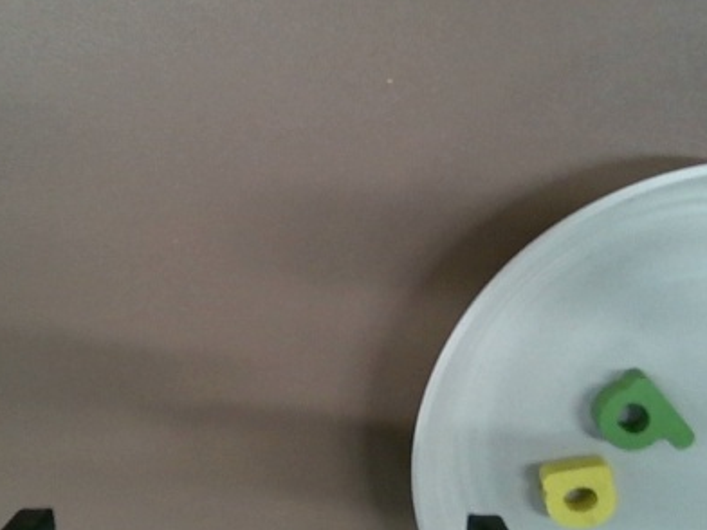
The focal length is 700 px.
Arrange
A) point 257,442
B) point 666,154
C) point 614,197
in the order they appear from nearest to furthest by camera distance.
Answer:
point 614,197 < point 666,154 < point 257,442

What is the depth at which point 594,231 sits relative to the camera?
0.226m

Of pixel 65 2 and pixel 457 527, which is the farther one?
pixel 457 527

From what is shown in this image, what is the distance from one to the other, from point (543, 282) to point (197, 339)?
0.120m

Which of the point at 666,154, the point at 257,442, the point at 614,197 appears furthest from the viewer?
the point at 257,442

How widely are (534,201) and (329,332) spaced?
83mm

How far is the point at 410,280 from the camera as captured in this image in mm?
241

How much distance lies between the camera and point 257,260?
239mm

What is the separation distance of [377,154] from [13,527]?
0.152 m

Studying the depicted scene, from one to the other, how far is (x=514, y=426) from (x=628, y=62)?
0.127m

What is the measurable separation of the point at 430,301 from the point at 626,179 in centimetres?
7.6

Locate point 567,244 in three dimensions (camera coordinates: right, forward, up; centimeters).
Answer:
(6.7, 22.4, 0.6)

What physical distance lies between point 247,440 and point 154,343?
50 millimetres

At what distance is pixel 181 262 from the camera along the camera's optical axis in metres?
0.238

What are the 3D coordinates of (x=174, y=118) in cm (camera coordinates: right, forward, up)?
(-5.9, 22.7, 4.8)

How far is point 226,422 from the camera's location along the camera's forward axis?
0.253m

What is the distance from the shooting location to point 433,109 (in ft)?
0.747

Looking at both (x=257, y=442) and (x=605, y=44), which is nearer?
(x=605, y=44)

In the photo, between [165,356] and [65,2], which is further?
[165,356]

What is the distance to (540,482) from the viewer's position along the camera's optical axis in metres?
0.254

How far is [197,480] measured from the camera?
0.259 metres

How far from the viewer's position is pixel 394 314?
244 millimetres

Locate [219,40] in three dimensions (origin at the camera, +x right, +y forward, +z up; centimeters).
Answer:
(-4.3, 22.1, 7.2)
